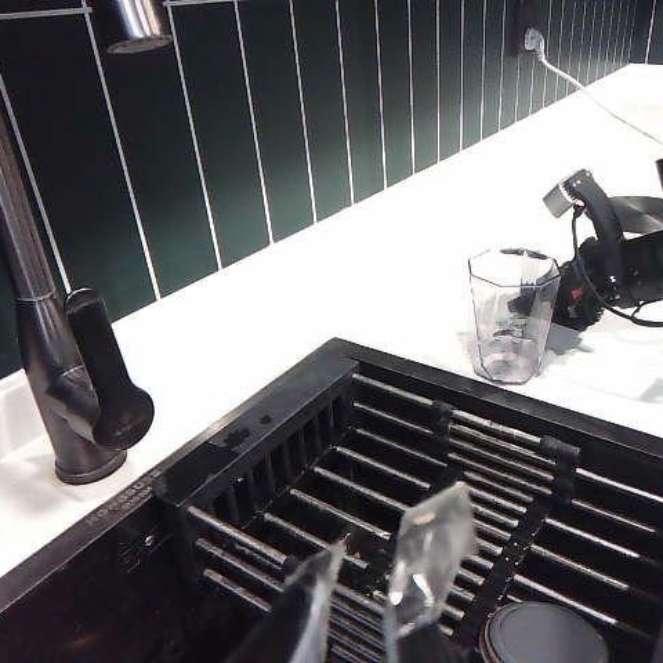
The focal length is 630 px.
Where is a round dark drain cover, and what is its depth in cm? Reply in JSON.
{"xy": [531, 631], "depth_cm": 40.1}
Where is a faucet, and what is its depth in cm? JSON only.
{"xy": [94, 410], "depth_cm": 38.8}
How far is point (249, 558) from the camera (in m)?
0.432
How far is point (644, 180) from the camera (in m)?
1.043
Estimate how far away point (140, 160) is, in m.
0.526
